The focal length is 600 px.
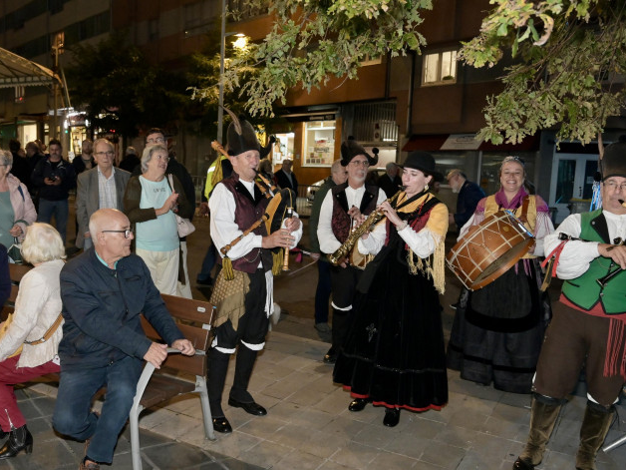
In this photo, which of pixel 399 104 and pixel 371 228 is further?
pixel 399 104

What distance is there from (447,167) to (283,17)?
62.6 ft

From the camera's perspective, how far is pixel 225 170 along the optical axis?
19.6 feet

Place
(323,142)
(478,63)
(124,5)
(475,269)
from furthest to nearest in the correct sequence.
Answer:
(124,5), (323,142), (475,269), (478,63)

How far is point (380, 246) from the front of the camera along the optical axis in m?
4.63

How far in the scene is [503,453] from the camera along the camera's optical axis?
14.1ft

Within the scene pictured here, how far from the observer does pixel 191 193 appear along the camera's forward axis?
6592 millimetres

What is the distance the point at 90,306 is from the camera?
133 inches

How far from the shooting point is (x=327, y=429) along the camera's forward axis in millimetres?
4483

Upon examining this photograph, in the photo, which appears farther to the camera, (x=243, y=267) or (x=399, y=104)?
(x=399, y=104)

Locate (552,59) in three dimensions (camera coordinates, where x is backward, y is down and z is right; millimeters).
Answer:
(-4994, -1395, 1891)

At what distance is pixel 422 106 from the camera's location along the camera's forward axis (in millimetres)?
22333

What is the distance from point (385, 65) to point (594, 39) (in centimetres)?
1860

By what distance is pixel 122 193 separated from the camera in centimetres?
640

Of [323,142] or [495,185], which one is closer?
[495,185]

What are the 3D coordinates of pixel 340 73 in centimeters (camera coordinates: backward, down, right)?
(-437, -117, 19)

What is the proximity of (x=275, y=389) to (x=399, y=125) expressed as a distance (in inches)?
751

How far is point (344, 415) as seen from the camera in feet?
15.6

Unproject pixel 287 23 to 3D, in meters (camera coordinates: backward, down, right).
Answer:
(-4.28, -1.51, -0.18)

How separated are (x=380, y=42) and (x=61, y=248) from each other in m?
2.64

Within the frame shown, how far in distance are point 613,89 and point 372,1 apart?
55.0 feet

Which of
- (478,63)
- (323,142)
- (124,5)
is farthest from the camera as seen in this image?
(124,5)

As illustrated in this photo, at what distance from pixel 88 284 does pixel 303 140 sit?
24.9m
